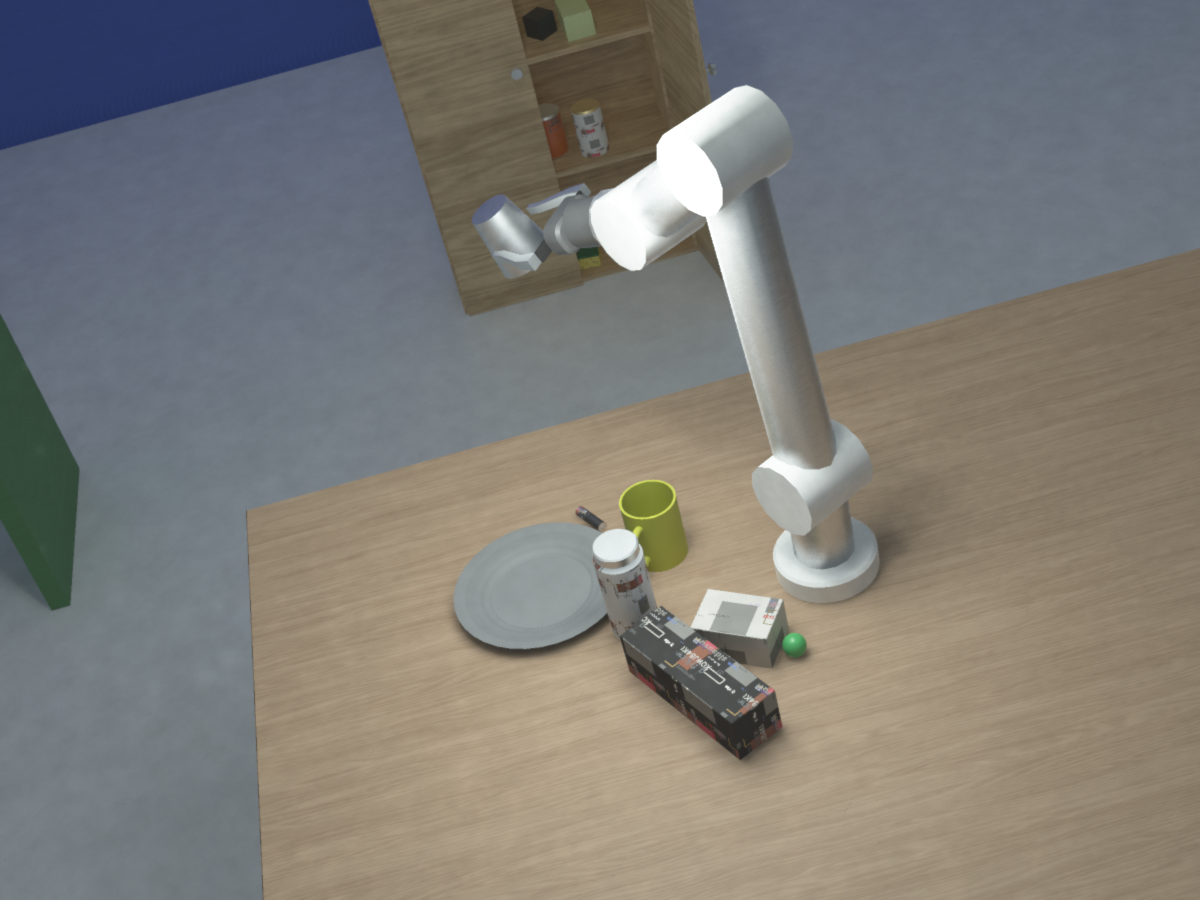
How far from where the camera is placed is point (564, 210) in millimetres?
2327

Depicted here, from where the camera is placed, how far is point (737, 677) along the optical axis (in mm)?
2112

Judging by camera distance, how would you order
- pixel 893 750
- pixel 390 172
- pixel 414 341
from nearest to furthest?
pixel 893 750 → pixel 414 341 → pixel 390 172

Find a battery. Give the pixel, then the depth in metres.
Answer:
(590, 518), 2.446 metres

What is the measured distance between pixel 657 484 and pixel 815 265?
1.986 m

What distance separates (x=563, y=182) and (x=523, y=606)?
2225mm

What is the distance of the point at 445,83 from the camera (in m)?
3.979

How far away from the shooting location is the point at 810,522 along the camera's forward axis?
2163 millimetres

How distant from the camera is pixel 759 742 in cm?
211.1

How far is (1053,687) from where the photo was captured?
2.092 meters

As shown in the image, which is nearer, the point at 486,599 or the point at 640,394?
the point at 486,599

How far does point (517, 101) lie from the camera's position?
403.6cm

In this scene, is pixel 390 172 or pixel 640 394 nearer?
pixel 640 394

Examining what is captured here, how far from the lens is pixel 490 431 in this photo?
13.182ft

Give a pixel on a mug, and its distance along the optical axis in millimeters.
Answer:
(655, 523), 2309 millimeters

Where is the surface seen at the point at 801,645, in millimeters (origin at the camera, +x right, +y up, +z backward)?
(239, -232, -2187)

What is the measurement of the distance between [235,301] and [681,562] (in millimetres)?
2524

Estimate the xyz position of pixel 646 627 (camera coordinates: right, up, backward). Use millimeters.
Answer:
(55, -212, -2201)

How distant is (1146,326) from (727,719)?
899 mm
